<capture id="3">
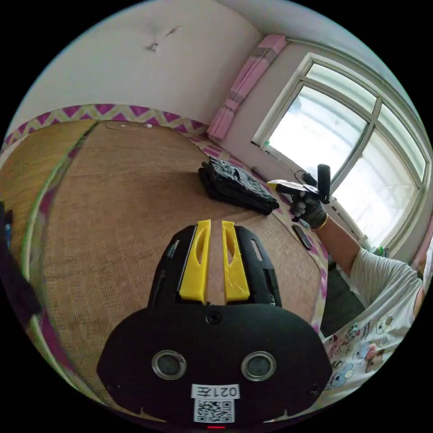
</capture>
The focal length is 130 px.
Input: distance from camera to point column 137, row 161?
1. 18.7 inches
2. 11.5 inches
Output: 1
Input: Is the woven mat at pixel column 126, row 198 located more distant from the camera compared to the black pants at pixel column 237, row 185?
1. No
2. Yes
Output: 1
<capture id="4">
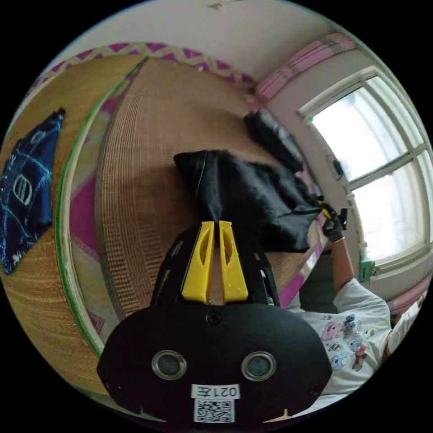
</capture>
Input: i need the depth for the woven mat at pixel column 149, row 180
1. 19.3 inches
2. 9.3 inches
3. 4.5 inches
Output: 2
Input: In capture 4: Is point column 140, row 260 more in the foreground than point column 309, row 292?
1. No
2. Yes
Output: 2
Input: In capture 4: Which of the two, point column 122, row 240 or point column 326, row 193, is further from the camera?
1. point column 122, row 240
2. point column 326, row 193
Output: 2
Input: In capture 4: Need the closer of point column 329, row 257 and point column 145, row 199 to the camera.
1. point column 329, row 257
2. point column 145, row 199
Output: 2
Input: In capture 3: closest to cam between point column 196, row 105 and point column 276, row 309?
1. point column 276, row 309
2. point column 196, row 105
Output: 1
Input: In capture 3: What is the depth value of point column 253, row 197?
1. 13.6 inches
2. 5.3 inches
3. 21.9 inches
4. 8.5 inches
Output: 3
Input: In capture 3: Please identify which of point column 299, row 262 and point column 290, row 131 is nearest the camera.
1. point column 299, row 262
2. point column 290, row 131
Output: 1
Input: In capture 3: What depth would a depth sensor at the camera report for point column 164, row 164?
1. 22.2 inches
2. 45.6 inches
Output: 1
